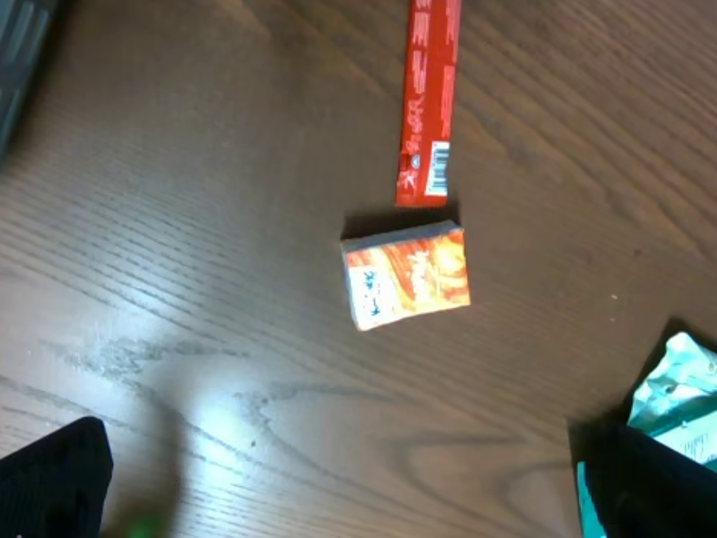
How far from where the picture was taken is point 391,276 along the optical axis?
0.295 m

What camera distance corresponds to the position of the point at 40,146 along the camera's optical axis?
26.7cm

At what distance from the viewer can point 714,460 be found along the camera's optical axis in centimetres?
39.3

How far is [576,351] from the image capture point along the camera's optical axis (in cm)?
37.5

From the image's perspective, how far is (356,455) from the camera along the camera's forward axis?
1.189 feet

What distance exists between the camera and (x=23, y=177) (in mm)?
269

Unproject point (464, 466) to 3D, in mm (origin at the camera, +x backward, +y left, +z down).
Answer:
(-385, -82, 153)

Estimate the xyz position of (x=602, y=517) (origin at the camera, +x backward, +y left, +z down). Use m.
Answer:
(-0.091, -0.045, 0.045)

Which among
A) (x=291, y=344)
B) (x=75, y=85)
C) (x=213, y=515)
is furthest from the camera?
(x=213, y=515)

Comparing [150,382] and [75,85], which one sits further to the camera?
[150,382]

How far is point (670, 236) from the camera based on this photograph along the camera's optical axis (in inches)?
14.33

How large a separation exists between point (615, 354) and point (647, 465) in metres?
0.342

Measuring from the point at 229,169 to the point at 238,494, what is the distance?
22.9cm

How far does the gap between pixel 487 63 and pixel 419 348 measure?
0.620 feet

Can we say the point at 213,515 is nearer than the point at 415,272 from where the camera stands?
No

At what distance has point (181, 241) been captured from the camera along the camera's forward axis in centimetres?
29.6

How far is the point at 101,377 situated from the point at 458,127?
27.4 centimetres

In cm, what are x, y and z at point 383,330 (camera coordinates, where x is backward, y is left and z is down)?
(-33.9, -1.7, 4.2)

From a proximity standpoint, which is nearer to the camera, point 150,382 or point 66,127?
point 66,127

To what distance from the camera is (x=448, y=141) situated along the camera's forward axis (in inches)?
11.89

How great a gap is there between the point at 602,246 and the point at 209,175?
0.888 ft

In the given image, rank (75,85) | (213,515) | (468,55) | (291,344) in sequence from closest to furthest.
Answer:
(75,85)
(468,55)
(291,344)
(213,515)

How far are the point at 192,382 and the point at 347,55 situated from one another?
0.225m
